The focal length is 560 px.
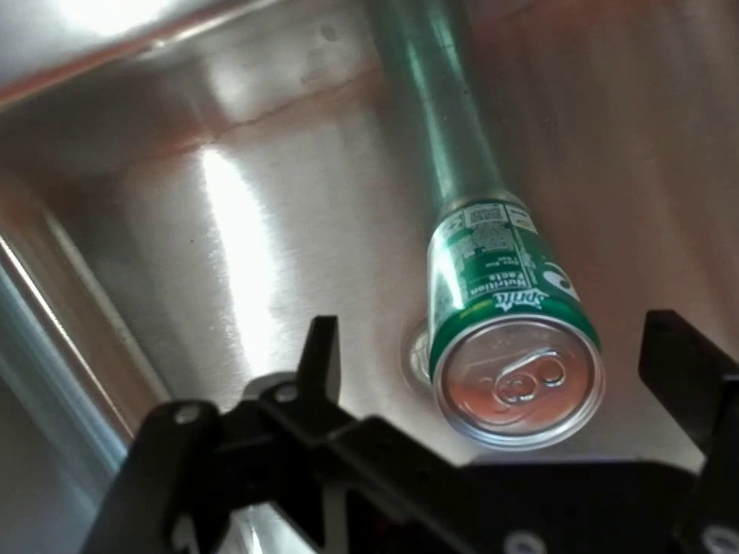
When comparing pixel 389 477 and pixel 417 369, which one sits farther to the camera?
pixel 417 369

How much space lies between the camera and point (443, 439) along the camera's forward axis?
0.303 m

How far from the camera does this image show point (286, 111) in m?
0.239

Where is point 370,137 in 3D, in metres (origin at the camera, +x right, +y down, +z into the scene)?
(0.001, -0.060, 0.241)

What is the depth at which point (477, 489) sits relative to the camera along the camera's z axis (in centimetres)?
7.9

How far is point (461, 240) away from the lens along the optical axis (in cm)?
20.9

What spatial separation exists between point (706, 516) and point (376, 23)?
203mm

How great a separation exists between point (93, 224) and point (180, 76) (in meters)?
0.080

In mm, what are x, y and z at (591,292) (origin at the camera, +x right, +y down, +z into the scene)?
(103, 7, 259)

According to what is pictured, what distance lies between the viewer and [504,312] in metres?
0.162

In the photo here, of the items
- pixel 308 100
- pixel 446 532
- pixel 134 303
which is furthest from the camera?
pixel 134 303

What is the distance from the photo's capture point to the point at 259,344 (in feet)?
0.939

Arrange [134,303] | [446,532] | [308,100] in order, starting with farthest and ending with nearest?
[134,303] > [308,100] > [446,532]

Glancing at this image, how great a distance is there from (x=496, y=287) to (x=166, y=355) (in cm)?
18.5

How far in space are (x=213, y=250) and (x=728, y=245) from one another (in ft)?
0.760

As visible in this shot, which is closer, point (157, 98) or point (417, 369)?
point (157, 98)

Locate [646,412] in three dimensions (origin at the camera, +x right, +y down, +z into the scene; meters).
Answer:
(0.140, 0.069, 0.282)

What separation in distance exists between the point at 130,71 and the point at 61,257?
0.088 meters

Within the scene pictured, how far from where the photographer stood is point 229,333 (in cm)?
28.4

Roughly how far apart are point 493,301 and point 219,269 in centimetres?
15.0

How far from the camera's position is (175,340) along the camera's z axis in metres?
0.285

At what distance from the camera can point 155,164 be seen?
0.253 meters

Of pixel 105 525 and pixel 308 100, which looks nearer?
pixel 105 525
